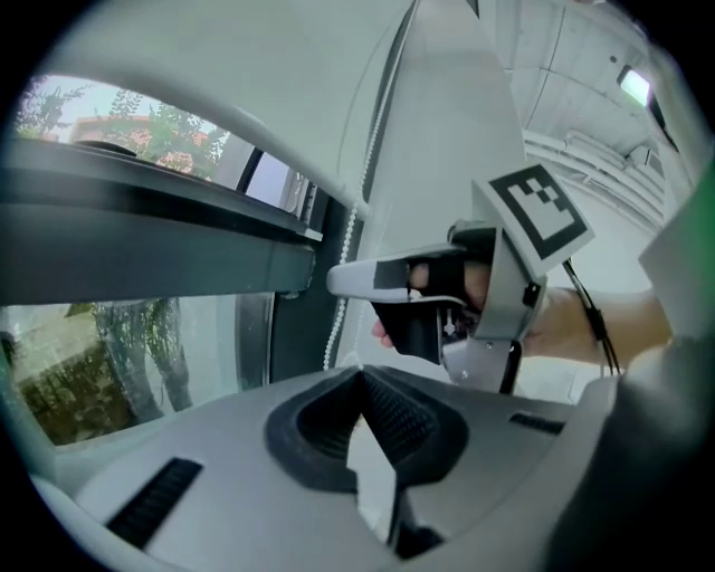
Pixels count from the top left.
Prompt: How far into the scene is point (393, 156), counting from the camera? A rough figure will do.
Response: ~9 in.

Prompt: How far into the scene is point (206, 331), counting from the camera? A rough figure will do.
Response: ~16 in.

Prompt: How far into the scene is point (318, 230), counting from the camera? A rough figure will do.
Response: ~9 in.

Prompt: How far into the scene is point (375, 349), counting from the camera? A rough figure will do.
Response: ~10 in.

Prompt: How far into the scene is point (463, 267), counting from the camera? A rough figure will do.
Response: ~3 in.

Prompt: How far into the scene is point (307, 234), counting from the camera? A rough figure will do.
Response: ~8 in.

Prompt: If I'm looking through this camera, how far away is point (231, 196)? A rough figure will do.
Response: ~4 in.

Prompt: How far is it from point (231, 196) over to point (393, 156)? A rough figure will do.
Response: ~10 in.

